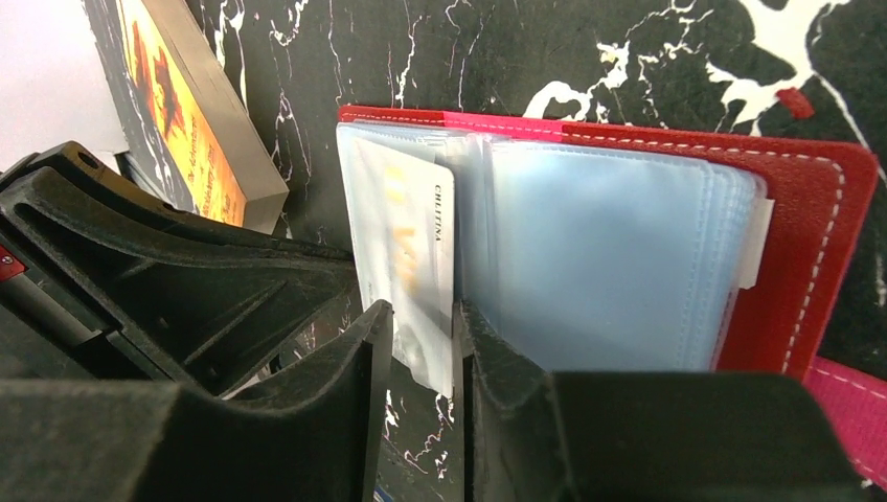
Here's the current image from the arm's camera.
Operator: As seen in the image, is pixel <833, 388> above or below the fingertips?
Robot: below
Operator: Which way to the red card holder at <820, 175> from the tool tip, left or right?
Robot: right
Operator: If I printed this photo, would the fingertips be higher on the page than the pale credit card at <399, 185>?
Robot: no
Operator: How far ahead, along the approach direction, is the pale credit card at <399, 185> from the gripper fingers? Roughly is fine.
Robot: 0.03 m
